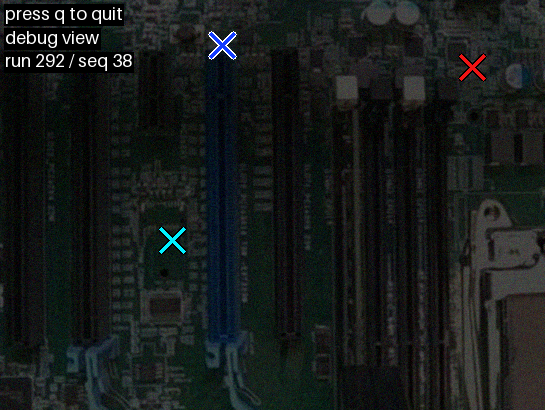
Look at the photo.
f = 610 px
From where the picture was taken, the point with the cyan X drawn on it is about 20.1 cm away.
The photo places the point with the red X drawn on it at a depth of 19.8 cm.
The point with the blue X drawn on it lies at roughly 19.8 cm from the camera.
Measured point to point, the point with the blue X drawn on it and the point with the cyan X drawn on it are 6.5 cm apart.
